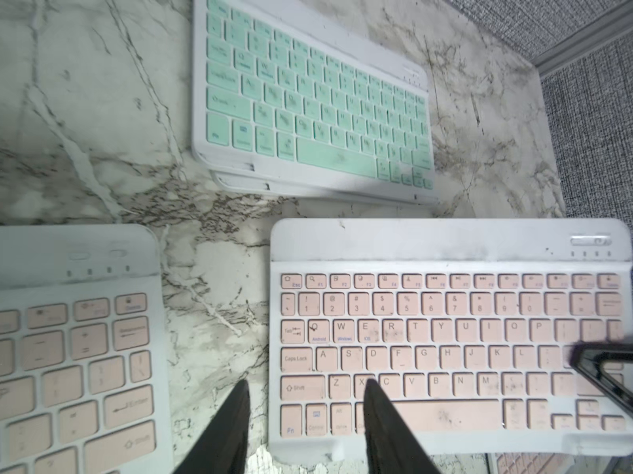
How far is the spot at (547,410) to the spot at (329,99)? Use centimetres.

Somewhere around 26 centimetres.

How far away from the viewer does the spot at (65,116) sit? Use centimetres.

I'd say 13 centimetres.

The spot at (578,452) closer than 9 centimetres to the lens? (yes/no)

No

